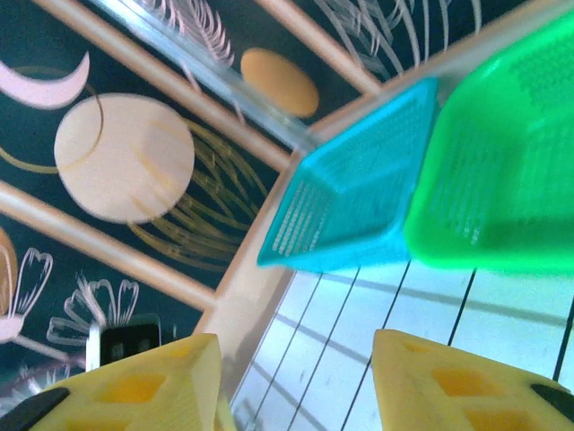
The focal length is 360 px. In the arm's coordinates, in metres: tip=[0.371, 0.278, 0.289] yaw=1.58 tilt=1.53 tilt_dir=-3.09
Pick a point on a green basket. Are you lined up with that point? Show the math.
Green basket: at (493, 202)
Going straight down, the gripper lands: below the image
Offset right in the image ≈ 0.062 m
Offset up in the image ≈ 0.287 m
Image right, in the arm's axes = (cos(yaw), sin(yaw)) = (cos(1.58), sin(1.58)) = (-0.009, 1.000)
Image up, in the arm's axes = (-sin(yaw), cos(yaw)) = (-1.000, -0.009)
Move = offset right * image right + offset up * image up = 0.062 * (-0.009, 1.000) + 0.287 * (-1.000, -0.009) = (-0.288, 0.059) m
New position = tip + move = (0.371, 0.278) + (-0.288, 0.059) = (0.083, 0.337) m
Length of the move = sqrt((-0.288)^2 + 0.059^2) = 0.294 m
Lined up (within 0.02 m)? 0.294 >= 0.02, so no
